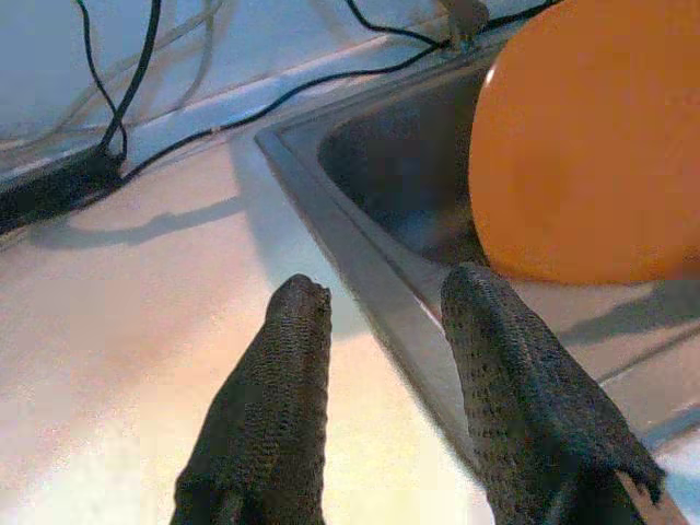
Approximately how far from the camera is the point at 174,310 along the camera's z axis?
24.9 centimetres

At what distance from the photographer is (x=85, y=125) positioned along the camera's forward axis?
0.452 meters

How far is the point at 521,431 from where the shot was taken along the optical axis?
0.204ft

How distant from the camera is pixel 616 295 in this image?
0.569 ft

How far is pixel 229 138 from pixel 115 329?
28.6 centimetres

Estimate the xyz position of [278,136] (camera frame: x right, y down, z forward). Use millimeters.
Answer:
(-74, -133, 445)

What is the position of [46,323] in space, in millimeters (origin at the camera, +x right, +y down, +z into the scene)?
(-190, 33, 276)

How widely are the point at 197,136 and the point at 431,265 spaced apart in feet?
1.205

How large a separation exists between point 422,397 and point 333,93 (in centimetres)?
43.6

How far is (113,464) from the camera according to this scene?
0.177m

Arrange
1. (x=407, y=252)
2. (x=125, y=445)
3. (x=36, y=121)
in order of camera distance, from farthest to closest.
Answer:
1. (x=36, y=121)
2. (x=407, y=252)
3. (x=125, y=445)

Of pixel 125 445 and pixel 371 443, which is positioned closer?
pixel 371 443

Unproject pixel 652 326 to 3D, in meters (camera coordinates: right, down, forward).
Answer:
(0.107, 0.020, 0.157)

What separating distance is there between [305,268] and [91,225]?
24.5 centimetres

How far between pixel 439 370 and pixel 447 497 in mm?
46

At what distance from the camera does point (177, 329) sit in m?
0.234

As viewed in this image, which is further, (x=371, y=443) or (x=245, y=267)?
(x=245, y=267)

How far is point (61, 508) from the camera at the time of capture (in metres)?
0.167

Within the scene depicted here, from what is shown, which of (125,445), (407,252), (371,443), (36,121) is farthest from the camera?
(36,121)

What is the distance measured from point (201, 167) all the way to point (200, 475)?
0.414 m

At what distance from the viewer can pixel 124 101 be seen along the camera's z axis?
1.355ft

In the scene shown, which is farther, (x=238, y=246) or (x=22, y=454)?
(x=238, y=246)

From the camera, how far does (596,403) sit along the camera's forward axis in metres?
0.061
